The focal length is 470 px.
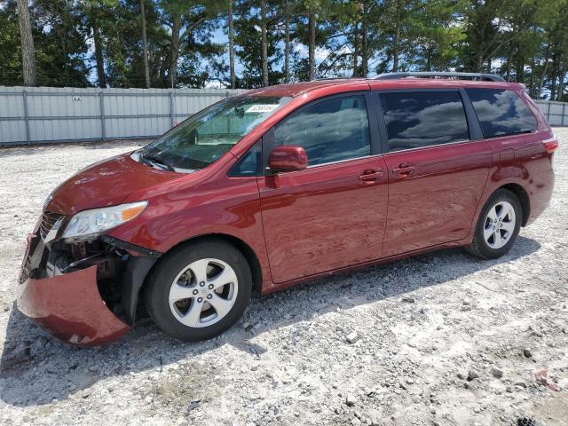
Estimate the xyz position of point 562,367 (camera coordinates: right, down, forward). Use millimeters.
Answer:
(1752, 975, 2988)

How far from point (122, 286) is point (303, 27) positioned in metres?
29.8

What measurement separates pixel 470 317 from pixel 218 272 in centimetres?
196

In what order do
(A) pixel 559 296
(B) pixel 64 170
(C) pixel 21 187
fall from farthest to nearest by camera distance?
1. (B) pixel 64 170
2. (C) pixel 21 187
3. (A) pixel 559 296

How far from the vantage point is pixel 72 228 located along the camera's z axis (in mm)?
2949

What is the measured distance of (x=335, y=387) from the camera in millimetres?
2791

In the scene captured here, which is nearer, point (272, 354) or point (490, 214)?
point (272, 354)

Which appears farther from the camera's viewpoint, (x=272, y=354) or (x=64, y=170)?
(x=64, y=170)

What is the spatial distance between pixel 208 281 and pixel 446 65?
4176cm

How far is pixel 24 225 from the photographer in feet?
19.5

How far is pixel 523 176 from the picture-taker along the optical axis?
4.77m

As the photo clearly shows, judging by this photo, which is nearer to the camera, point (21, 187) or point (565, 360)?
point (565, 360)

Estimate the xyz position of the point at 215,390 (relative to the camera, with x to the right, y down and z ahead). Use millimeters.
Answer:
(-401, 1036, 2764)

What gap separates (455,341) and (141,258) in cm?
219

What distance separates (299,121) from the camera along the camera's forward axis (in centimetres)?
356

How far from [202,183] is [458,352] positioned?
6.67ft

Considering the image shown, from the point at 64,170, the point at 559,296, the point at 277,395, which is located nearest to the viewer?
the point at 277,395

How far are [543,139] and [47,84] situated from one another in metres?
29.4

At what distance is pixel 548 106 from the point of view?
3462cm

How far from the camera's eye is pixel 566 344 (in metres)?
3.25

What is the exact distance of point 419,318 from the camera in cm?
362

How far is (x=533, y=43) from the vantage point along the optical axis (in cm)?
3922

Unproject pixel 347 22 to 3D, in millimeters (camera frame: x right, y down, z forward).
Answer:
(3644, -10933, 27250)
